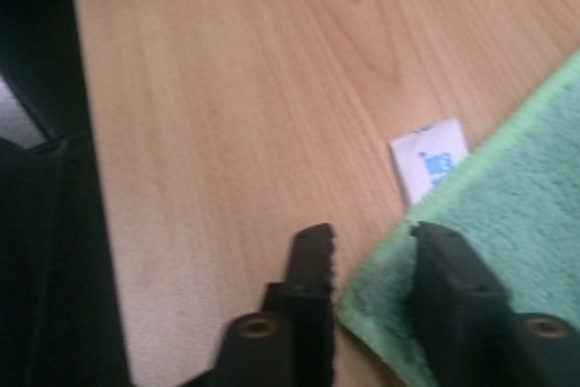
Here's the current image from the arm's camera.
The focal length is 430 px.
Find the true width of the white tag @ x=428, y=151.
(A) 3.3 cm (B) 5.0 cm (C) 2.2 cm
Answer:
(C) 2.2 cm
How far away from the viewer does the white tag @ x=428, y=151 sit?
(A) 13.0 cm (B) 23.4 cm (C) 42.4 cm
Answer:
(A) 13.0 cm
